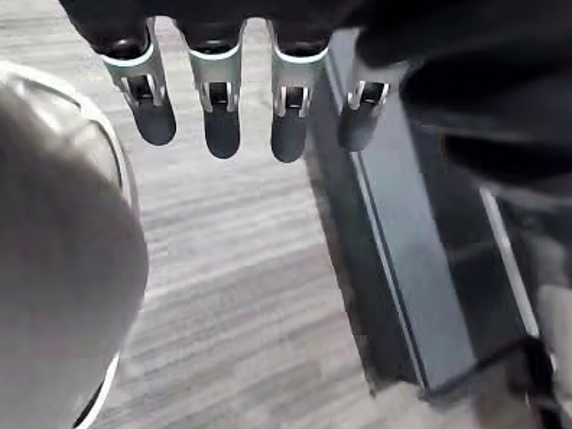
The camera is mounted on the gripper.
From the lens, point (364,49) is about 0.08 m away.
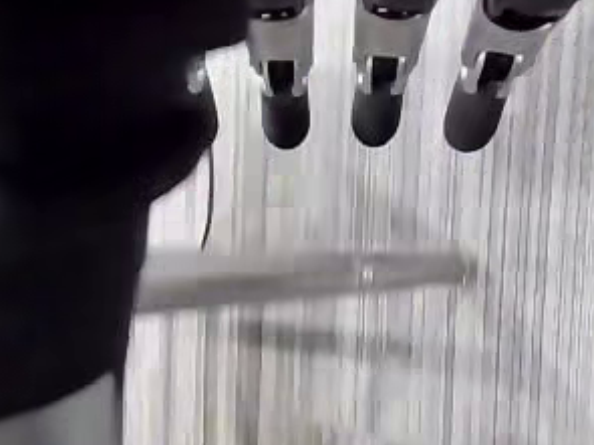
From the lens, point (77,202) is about 0.06 m away.
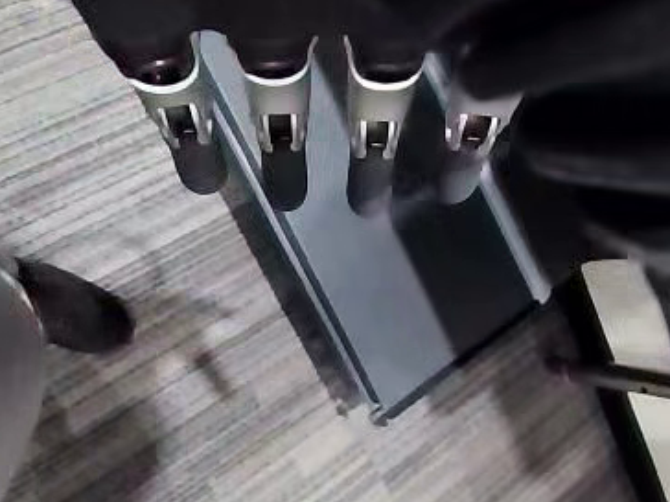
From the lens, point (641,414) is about 0.77 m away.
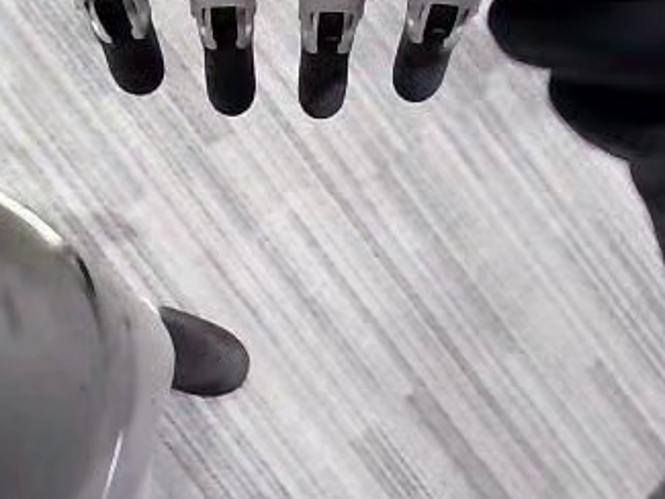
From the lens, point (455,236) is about 0.63 m away.
